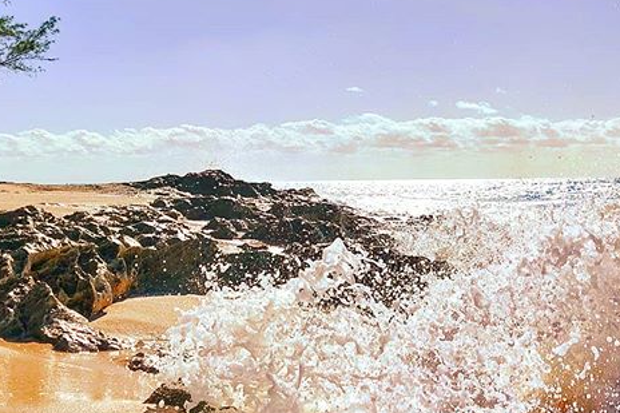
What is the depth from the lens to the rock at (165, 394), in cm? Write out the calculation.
Edges: (147, 397), (191, 401)
True span across the view: about 18.5 cm
Span in pixels = sqrt((191 - 147)^2 + (401 - 397)^2) = 44 px
Focal length: about 810 px
Depth = focal length * true span / span in pixels = 810 * 18.5 / 44 = 340.6 cm
